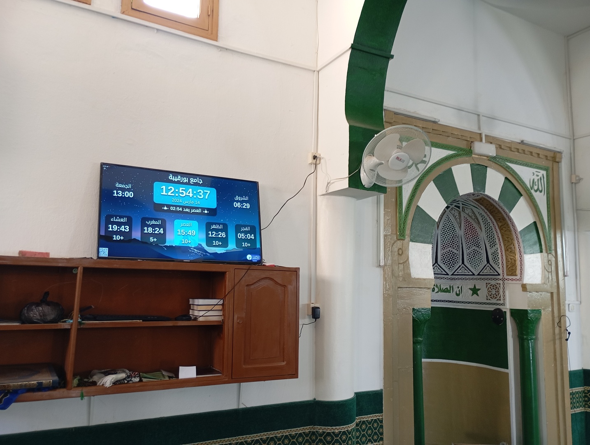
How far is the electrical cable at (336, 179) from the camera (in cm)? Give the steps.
Edges: (325, 188), (361, 163)
Actual size ~ 29.7 cm
Size in pixels = sqrt((361 - 325)**2 + (188 - 163)**2) = 44 px
Focal length ~ 480 px
Distance from the camera = focal length * actual size / size in pixels = 480 * 29.7 / 44 = 324.0 cm
